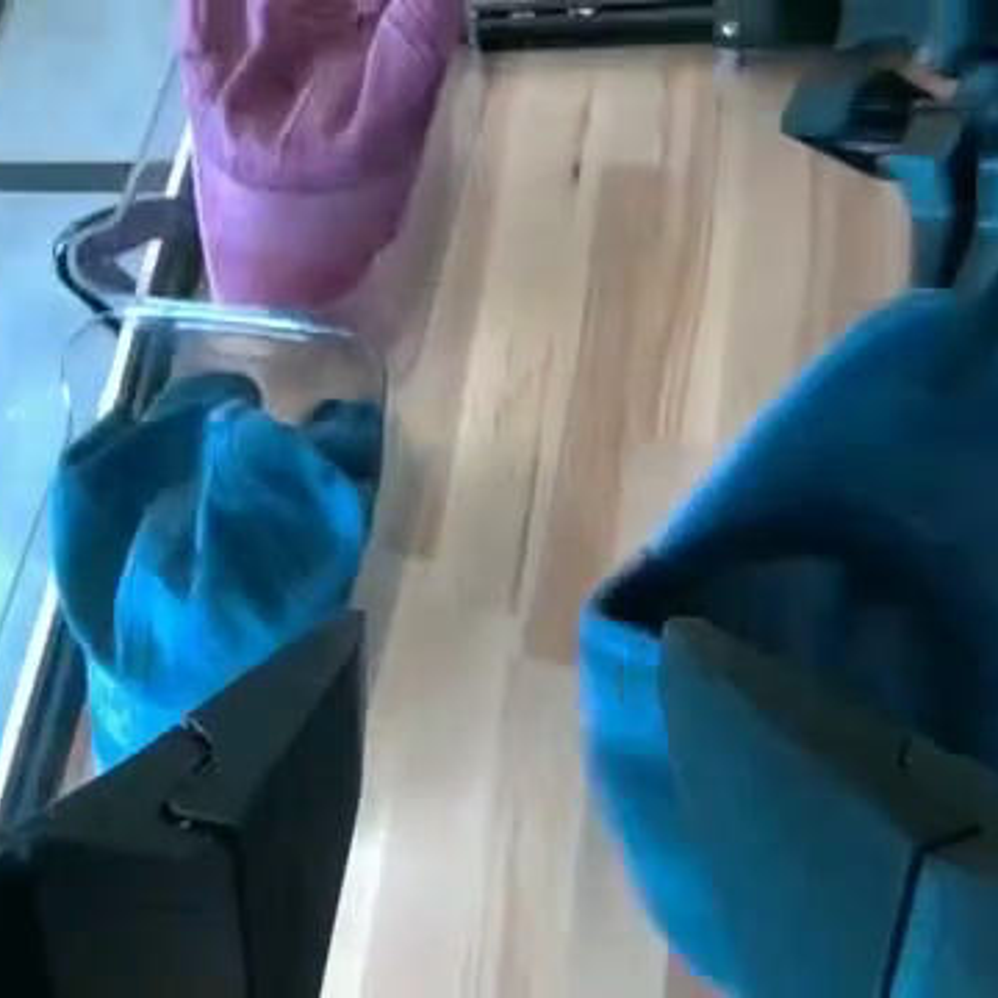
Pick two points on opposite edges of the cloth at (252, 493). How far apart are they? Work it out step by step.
Physical size ≈ 17.4 cm
Edges: (66, 622), (377, 408)
Apparent size = √((377 − 66)² + (622 − 408)²) = 378 px
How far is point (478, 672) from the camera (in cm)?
45.1
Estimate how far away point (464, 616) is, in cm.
46.2
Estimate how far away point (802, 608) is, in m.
0.317
